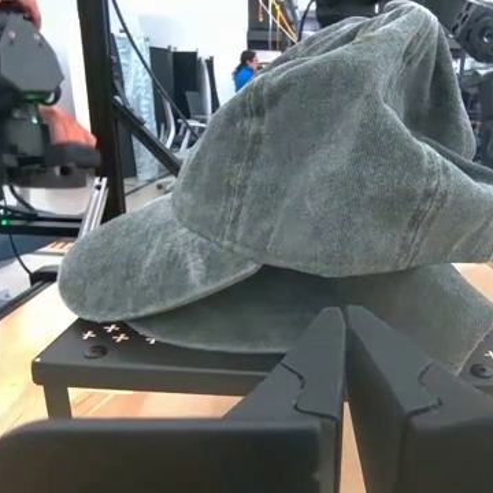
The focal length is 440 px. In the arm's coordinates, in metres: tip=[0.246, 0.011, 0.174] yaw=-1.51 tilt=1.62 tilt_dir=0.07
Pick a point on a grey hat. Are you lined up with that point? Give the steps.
Grey hat: pixel (333, 189)
Spot straight below the gripper: below the image
Error right in the image ≈ -0.003 m
Error up in the image ≈ 0.049 m
Image right, in the arm's axes = (cos(yaw), sin(yaw)) = (cos(-1.51), sin(-1.51)) = (0.061, -0.998)
Image up, in the arm's axes = (-sin(yaw), cos(yaw)) = (0.998, 0.061)
Move = error right × image right + error up × image up = -0.003 × (0.061, -0.998) + 0.049 × (0.998, 0.061) = (0.049, 0.006) m
Goal = tip + move = (0.246, 0.011) + (0.049, 0.006) = (0.295, 0.017) m
Length of the move = √(0.049² + 0.006²) = 0.049 m
Lined up (within 0.02 m)? 0.049 ≥ 0.02, so no
